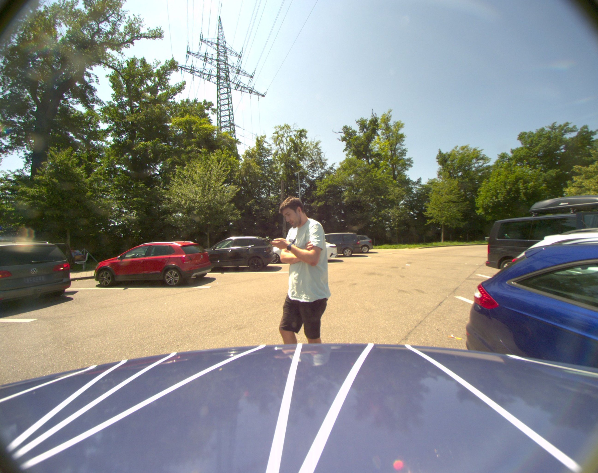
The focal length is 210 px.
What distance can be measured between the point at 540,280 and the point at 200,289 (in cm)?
765

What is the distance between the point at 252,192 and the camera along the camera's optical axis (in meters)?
24.4

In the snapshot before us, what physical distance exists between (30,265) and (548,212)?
46.0ft

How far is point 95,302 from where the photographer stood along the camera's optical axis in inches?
231

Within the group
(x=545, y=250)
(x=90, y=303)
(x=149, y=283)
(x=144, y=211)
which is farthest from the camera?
(x=144, y=211)

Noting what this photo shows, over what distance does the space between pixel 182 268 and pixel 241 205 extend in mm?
16312

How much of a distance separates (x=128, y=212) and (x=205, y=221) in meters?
11.9

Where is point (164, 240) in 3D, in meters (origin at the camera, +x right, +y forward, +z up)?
(-13.55, 20.96, -0.12)

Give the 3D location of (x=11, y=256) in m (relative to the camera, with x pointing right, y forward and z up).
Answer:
(-6.81, 4.96, -0.40)

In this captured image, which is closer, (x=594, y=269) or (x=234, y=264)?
(x=594, y=269)

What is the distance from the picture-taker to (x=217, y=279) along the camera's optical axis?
28.3 feet

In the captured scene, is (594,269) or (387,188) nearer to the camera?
(594,269)

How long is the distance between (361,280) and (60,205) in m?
15.8

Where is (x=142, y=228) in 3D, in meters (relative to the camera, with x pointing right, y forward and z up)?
(-14.62, 19.45, 0.97)

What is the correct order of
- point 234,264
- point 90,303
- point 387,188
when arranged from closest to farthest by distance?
1. point 90,303
2. point 234,264
3. point 387,188

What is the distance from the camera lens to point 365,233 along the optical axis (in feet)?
97.4

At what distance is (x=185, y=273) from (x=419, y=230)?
35.3 meters

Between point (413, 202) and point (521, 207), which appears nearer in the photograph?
point (521, 207)

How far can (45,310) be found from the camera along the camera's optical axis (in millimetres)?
5279

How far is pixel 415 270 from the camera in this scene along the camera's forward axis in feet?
30.2

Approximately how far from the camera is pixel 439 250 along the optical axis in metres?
19.2

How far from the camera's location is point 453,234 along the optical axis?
118ft

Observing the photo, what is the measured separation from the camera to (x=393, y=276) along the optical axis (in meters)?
8.10
